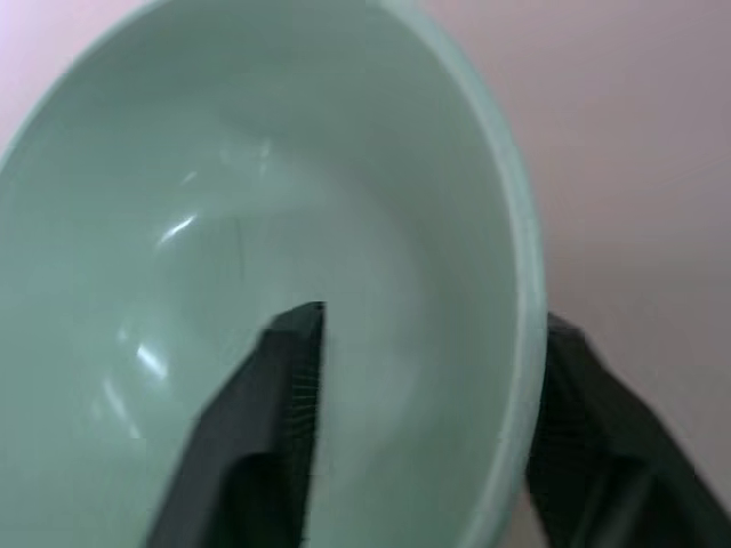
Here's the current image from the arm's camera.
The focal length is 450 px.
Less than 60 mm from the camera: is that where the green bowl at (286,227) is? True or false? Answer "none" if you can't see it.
false
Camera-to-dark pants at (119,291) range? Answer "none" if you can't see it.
none
